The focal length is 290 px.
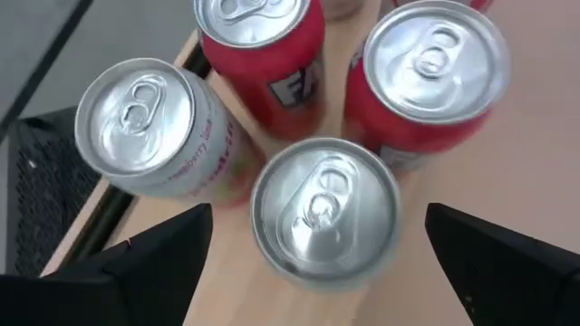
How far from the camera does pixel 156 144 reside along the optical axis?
11.5 centimetres

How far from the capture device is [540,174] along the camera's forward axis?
0.256 meters

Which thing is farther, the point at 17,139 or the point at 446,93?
the point at 17,139

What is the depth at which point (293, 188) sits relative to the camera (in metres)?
0.116

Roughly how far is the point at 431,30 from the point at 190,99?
98mm

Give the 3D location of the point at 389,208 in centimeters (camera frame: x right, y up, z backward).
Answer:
(3.7, -1.6, -11.3)

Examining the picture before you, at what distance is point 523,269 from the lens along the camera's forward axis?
6.7 cm

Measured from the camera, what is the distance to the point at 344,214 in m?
0.110

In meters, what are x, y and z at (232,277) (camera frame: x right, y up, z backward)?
(-0.044, -0.082, -0.215)

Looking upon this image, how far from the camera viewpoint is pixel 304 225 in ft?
0.364

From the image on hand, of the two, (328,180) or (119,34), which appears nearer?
(328,180)

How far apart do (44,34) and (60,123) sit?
45.10 inches

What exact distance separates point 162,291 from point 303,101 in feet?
0.419

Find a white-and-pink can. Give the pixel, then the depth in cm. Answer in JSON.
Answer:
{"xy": [145, 127], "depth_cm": 11.6}

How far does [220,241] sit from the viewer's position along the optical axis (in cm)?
22.3

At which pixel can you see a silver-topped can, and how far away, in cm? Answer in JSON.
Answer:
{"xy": [323, 210], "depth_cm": 11.1}

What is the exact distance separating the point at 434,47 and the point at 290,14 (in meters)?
0.061

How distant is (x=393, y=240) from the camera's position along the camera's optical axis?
111mm

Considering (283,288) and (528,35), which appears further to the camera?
(528,35)
